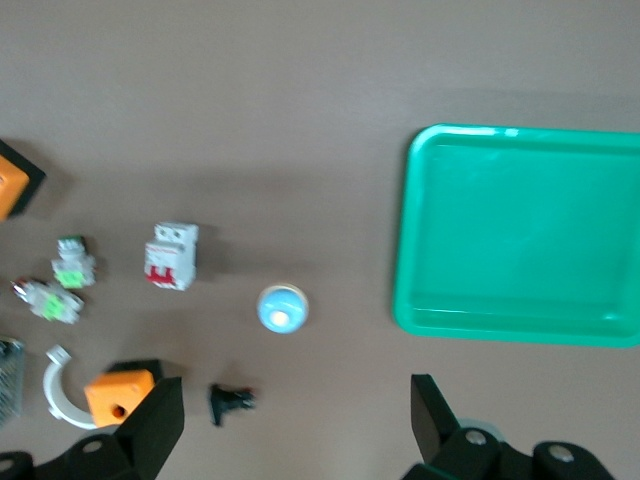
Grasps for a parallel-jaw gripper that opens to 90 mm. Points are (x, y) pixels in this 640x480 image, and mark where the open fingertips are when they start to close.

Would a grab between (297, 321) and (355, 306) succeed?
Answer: No

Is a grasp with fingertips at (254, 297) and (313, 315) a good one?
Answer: Yes

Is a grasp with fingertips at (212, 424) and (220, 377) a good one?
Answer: Yes

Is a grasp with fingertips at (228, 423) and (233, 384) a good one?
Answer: Yes

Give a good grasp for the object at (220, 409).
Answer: [[225, 377], [227, 427]]

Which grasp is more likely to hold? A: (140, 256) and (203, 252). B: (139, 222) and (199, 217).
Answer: A

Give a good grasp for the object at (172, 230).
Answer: [[144, 250], [200, 262]]

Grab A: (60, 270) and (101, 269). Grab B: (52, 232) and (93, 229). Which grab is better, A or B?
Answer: A

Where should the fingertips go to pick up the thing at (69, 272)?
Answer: [[56, 257], [102, 266]]

